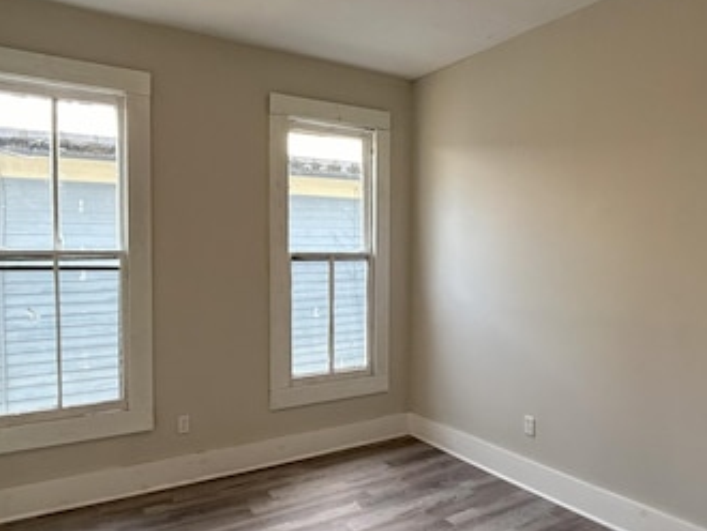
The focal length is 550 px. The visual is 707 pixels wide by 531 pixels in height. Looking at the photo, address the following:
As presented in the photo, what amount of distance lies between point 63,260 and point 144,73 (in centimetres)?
117

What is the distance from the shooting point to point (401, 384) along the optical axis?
4337 mm

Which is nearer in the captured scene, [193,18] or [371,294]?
[193,18]

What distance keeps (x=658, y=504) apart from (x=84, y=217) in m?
3.41

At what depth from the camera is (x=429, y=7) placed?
9.98ft

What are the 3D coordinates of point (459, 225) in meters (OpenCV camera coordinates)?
(0.76, -0.28, 3.88)

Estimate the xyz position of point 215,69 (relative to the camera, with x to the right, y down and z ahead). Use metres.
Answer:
(-0.86, -1.23, 3.51)

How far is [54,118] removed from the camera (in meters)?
3.08

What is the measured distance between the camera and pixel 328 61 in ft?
12.8

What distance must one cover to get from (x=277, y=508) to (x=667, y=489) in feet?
6.69

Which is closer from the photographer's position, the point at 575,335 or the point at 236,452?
the point at 575,335

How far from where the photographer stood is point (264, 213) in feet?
12.1

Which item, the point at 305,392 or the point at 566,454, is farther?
the point at 305,392

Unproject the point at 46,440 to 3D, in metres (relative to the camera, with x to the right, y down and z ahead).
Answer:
(-1.67, 0.96, 3.04)

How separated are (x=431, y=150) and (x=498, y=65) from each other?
31.4 inches

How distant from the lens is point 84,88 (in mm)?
3124

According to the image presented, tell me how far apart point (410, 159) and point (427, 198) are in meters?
0.37

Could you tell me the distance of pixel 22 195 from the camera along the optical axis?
9.87 feet

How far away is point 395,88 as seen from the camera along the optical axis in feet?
13.9

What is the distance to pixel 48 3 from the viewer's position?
3028mm

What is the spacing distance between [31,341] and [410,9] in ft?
9.11
